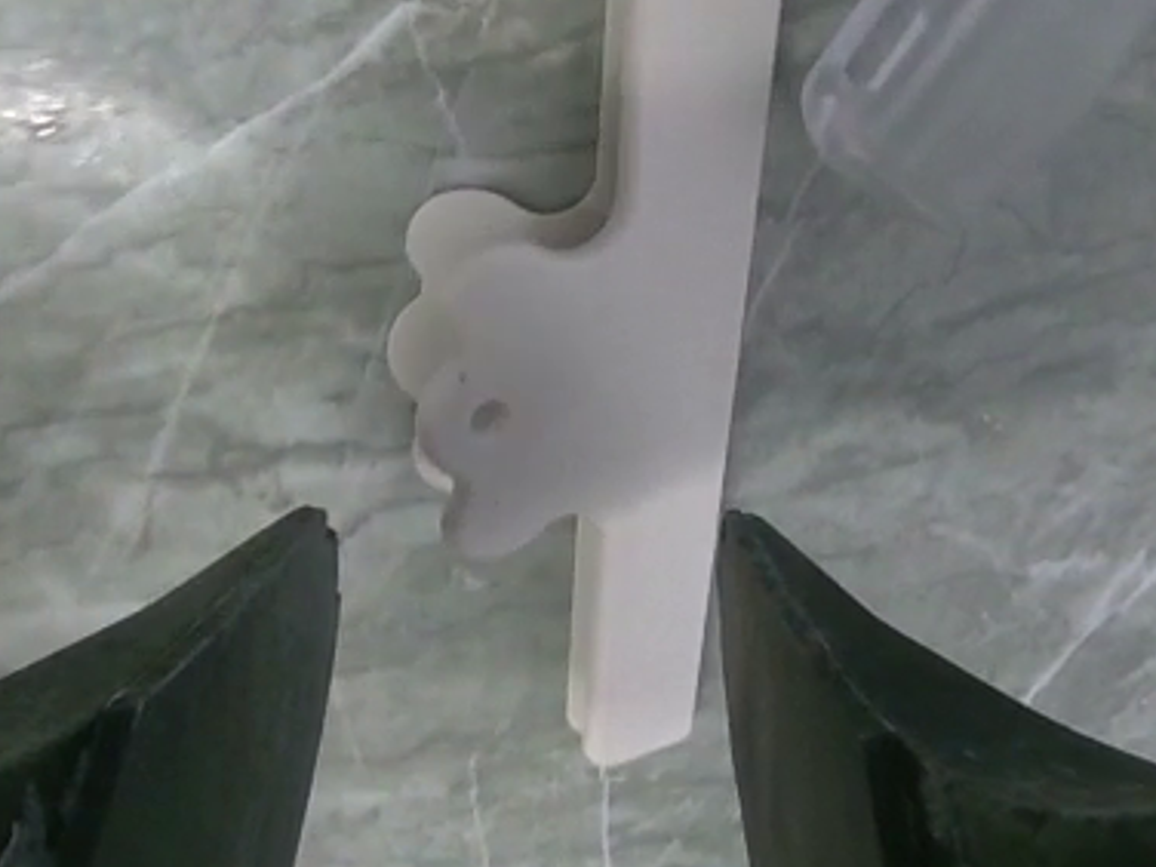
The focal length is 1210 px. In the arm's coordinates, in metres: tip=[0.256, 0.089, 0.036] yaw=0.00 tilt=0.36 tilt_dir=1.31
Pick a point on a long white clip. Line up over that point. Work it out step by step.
Long white clip: at (567, 345)
Going straight down, the gripper lands at: (519, 488)
Error right in the image ≈ 0.007 m
Error up in the image ≈ 0.018 m
Image right, in the arm's axes = (cos(yaw), sin(yaw)) = (cos(0.00), sin(0.00)) = (1.000, 0.000)
Image up, in the arm's axes = (-sin(yaw), cos(yaw)) = (0.000, 1.000)
Move = error right × image right + error up × image up = 0.007 × (1.000, 0.000) + 0.018 × (0.000, 1.000) = (0.007, 0.018) m
New position = tip + move = (0.256, 0.089) + (0.007, 0.018) = (0.263, 0.107) m
Distance to move = √(0.007² + 0.018²) = 0.019 m
Lined up before moving (within 0.02 m)? 0.019 < 0.02, so yes
